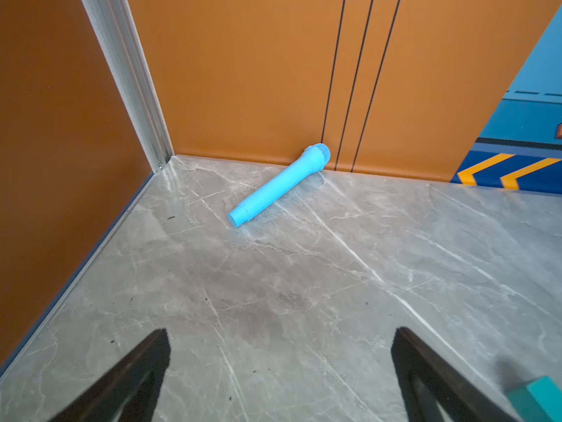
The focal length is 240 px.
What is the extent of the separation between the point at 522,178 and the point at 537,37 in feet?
0.817

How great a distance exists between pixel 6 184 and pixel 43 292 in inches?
5.54

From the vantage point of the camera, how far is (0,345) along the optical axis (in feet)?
0.908

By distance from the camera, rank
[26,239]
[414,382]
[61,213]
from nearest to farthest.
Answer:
[414,382]
[26,239]
[61,213]

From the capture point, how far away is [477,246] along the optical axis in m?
0.360

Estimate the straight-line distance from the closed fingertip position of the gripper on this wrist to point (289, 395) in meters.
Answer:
0.184

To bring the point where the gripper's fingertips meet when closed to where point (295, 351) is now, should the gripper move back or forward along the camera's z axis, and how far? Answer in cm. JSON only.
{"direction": "forward", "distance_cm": 16.5}

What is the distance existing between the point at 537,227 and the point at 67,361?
0.672 meters

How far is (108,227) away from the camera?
0.413 metres

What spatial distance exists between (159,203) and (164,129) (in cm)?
17.2

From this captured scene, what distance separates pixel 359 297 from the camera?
302 millimetres

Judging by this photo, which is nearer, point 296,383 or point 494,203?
point 296,383

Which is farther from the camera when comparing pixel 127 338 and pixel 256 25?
pixel 256 25

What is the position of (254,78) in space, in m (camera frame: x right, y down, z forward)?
(-0.046, -0.215, 0.407)

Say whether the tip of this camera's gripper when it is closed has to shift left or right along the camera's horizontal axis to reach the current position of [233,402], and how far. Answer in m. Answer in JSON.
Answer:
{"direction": "left", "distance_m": 0.045}

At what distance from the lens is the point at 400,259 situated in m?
0.342

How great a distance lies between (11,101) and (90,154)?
10.8cm

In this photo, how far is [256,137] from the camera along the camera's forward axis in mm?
479

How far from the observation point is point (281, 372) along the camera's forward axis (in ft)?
0.810

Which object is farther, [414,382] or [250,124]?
[250,124]

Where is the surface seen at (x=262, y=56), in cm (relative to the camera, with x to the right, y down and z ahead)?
(-3.0, -23.7, 38.3)

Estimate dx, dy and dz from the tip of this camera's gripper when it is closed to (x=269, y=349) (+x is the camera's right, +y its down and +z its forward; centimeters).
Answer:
(-1.2, 9.2, 16.6)

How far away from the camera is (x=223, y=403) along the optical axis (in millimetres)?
230

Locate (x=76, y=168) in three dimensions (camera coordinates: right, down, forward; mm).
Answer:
(-299, -58, 346)

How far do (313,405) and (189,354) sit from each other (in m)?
0.135

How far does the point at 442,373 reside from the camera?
0.069 m

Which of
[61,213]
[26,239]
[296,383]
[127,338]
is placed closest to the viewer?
[296,383]
